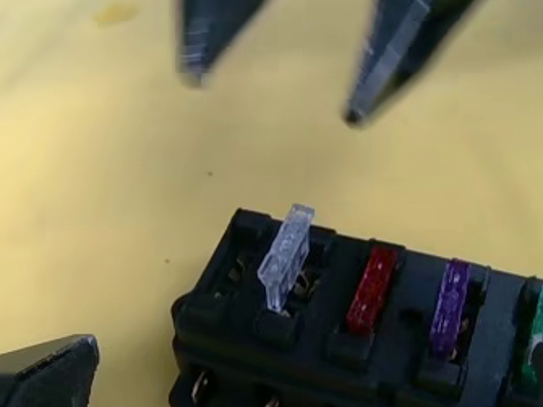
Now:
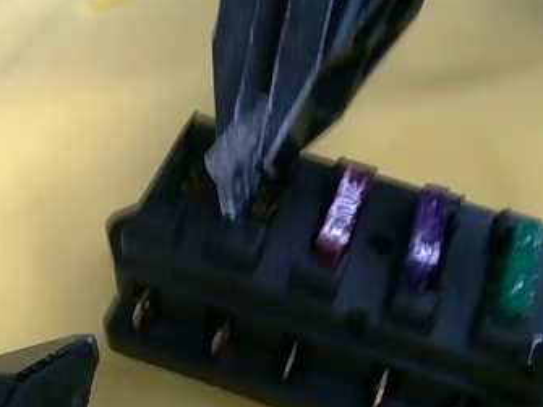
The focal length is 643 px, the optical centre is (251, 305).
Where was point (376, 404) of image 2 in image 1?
moved
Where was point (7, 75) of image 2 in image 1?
[11, 91]
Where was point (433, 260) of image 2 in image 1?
moved
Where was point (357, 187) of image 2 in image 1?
moved
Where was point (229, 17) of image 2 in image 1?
moved
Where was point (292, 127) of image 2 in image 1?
moved
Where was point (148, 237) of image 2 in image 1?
moved
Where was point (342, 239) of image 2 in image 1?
moved
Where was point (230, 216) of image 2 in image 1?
moved
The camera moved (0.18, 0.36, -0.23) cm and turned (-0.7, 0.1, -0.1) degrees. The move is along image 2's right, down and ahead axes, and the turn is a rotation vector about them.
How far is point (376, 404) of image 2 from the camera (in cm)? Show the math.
Match in image 1: it moved, so can't triangulate
Estimated depth: about 13.5 cm
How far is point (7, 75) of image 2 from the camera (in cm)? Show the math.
Match in image 1: (11, 91)
Lens distortion: small
With the camera's turn undone = (11, 91) rotated by (0.7, -0.1, 0.1) degrees = (9, 82)
Shift in y = 82 - 75 = 7 px, too small to triangulate
Estimated depth: about 23.2 cm
